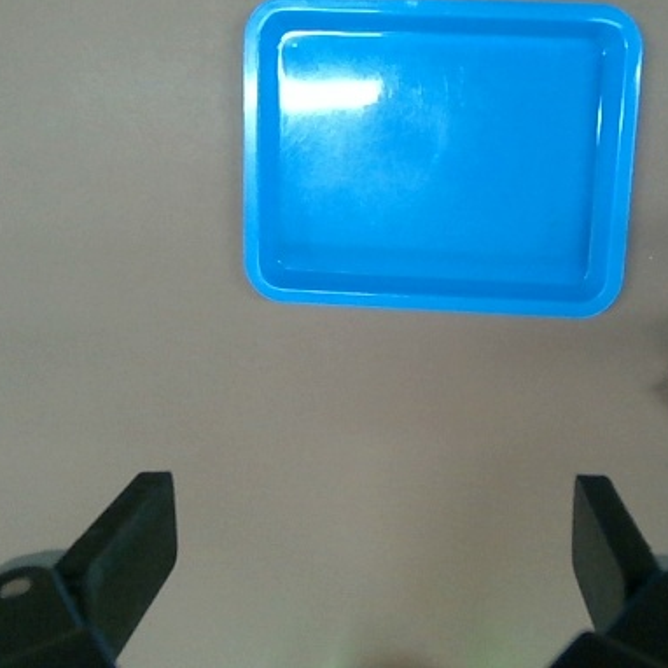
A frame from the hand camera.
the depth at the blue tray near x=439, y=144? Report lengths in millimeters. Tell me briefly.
The depth of the blue tray near x=439, y=144 is 603 millimeters.
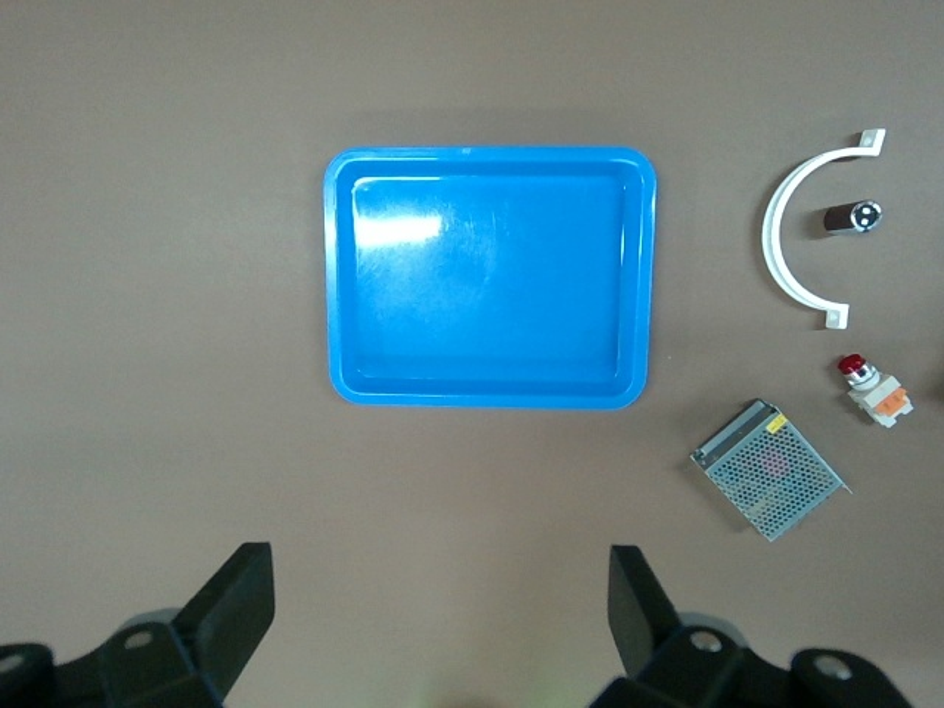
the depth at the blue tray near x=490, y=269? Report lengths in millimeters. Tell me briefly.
The depth of the blue tray near x=490, y=269 is 608 millimeters.
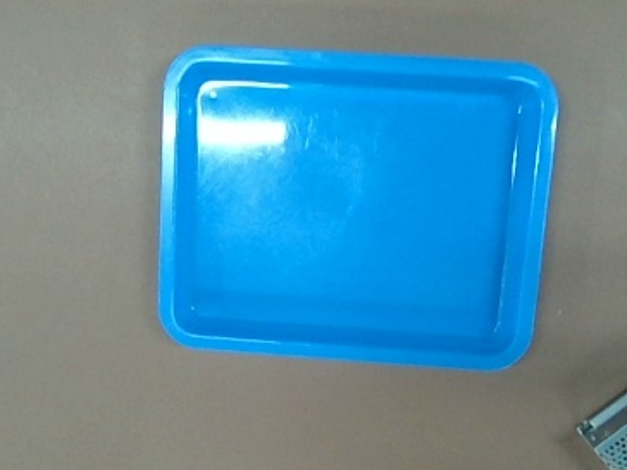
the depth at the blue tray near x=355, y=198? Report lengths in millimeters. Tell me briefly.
The depth of the blue tray near x=355, y=198 is 602 millimeters.
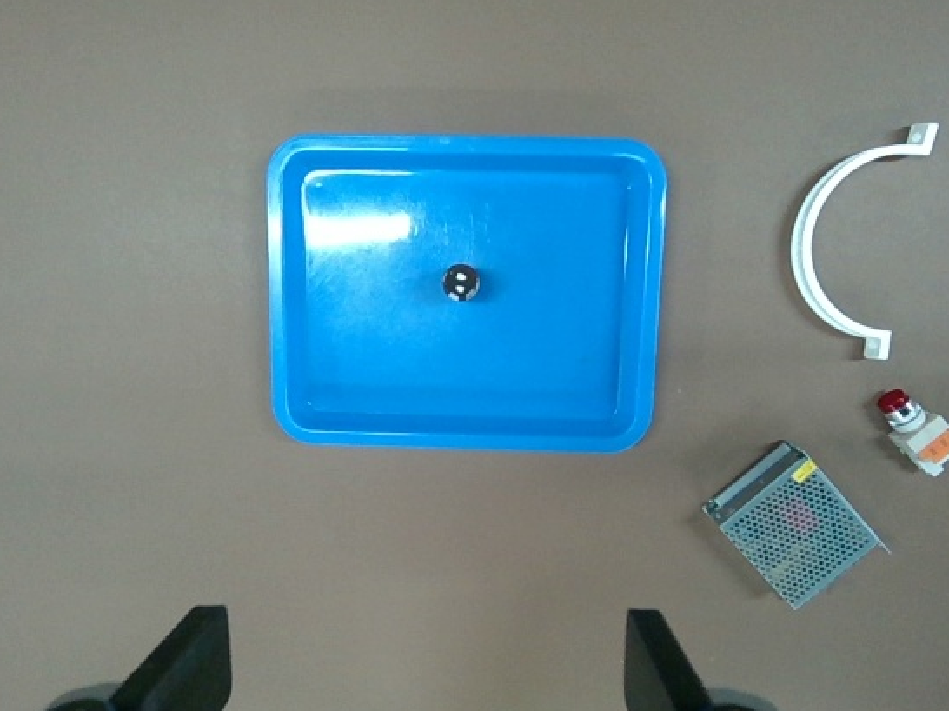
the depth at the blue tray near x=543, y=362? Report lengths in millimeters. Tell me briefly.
The depth of the blue tray near x=543, y=362 is 609 millimeters.
